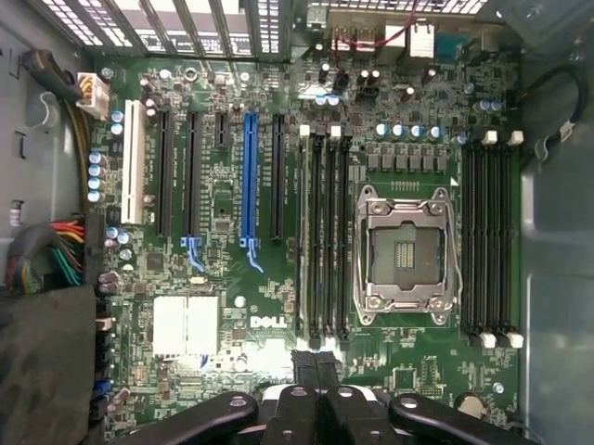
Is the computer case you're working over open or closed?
It's open, with the insides exposed.
Estimate how far from the lens point (x=95, y=125) is. Round it. Say it as you would aloud.
twenty-six centimetres
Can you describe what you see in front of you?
I'm looking down into an open computer case with a green circuit board inside. The board has a metal-framed processor socket, rows of long slots and many small components, with bundled cables on the left. My dark gripper reaches in from the bottom edge.
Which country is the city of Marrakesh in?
Morocco
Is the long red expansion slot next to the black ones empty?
There's no long red slot among them; the brightly coloured one is blue.
What is the depth value of the socket at (x=406, y=246)? Round it. Say it as you would aloud.
twenty-seven centimetres
If I'm looking through this camera, how far away is the motherboard at (x=213, y=269)? Round it. Say it as you would aloud.
twenty-seven centimetres
